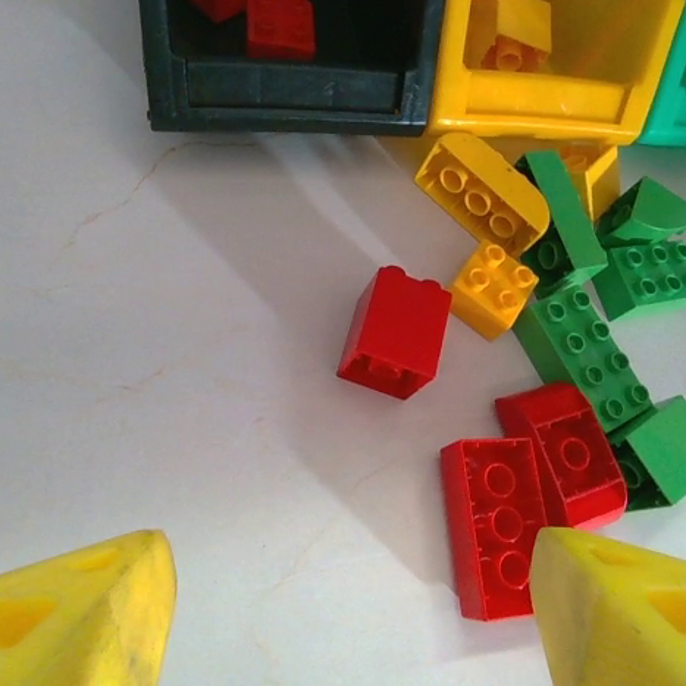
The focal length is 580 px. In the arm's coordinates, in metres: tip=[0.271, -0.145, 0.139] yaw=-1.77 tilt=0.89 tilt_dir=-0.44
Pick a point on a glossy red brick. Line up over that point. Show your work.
Glossy red brick: pixel (491, 476)
Spot straight below the gripper: (253, 578)
Offset right in the image ≈ 0.087 m
Offset up in the image ≈ 0.036 m
Image right, in the arm's axes = (cos(yaw), sin(yaw)) = (cos(-1.77), sin(-1.77)) = (-0.198, -0.980)
Image up, in the arm's axes = (-sin(yaw), cos(yaw)) = (0.980, -0.198)
Move = offset right × image right + offset up × image up = 0.087 × (-0.198, -0.980) + 0.036 × (0.980, -0.198) = (0.018, -0.092) m
New position = tip + move = (0.271, -0.145) + (0.018, -0.092) = (0.289, -0.237) m
Length of the move = √(0.018² + (-0.092)²) = 0.094 m
Lined up already (within 0.02 m)? 0.094 ≥ 0.02, so no
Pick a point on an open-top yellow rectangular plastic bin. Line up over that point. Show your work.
Open-top yellow rectangular plastic bin: pixel (592, 91)
Spot straight below the gripper: (253, 578)
Offset right in the image ≈ 0.147 m
Offset up in the image ≈ 0.218 m
Image right, in the arm's axes = (cos(yaw), sin(yaw)) = (cos(-1.77), sin(-1.77)) = (-0.198, -0.980)
Image up, in the arm's axes = (-sin(yaw), cos(yaw)) = (0.980, -0.198)
Move = offset right × image right + offset up × image up = 0.147 × (-0.198, -0.980) + 0.218 × (0.980, -0.198) = (0.185, -0.187) m
New position = tip + move = (0.271, -0.145) + (0.185, -0.187) = (0.456, -0.332) m
Length of the move = √(0.185² + (-0.187)²) = 0.263 m
Lined up already (within 0.02 m)? 0.263 ≥ 0.02, so no
